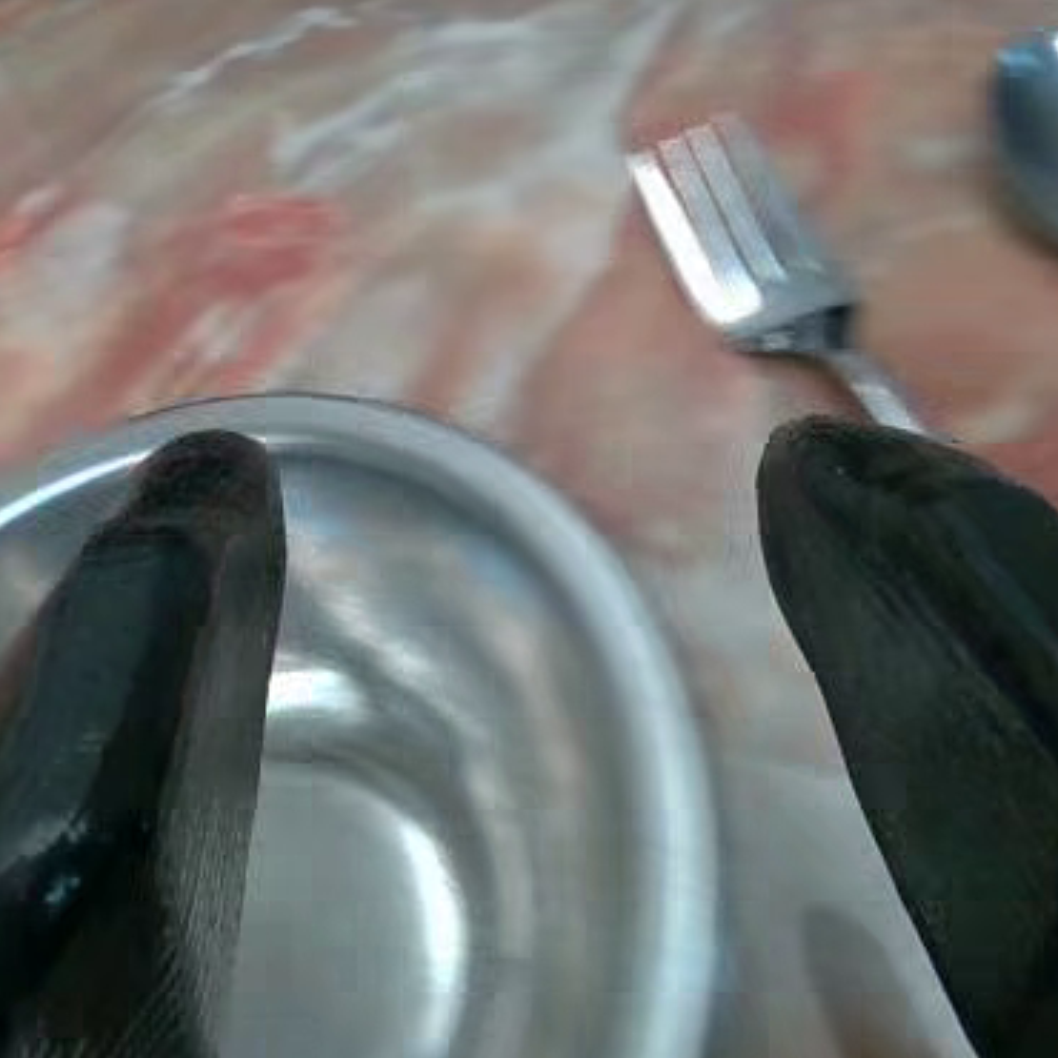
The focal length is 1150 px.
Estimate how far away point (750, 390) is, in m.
0.192
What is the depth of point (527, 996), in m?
0.134
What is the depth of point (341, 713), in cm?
15.4
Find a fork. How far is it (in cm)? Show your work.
Pixel: (744, 241)
Edge pixels: (716, 328), (828, 258)
Apparent size = sqrt((828 - 716)^2 + (328 - 258)^2) = 132 px
Real size: about 2.5 cm
Distance from the camera = focal length * real size / apparent size = 1150 * 2.5 / 132 = 21.8 cm
